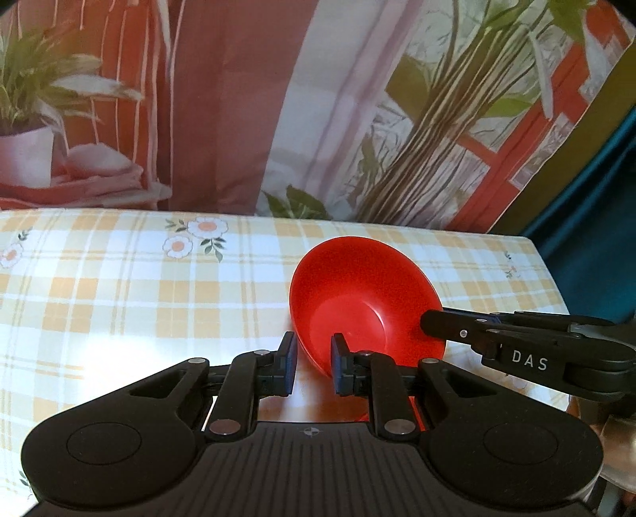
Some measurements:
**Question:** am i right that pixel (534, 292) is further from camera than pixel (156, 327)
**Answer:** Yes

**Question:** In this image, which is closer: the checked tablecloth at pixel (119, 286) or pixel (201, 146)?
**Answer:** The checked tablecloth at pixel (119, 286)

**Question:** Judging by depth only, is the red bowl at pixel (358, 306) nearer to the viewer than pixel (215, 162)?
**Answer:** Yes

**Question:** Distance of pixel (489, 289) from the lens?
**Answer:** Approx. 34.1 cm

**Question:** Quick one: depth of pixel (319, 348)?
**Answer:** Approx. 20.6 cm

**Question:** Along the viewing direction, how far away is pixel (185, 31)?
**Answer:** Approx. 17.7 cm

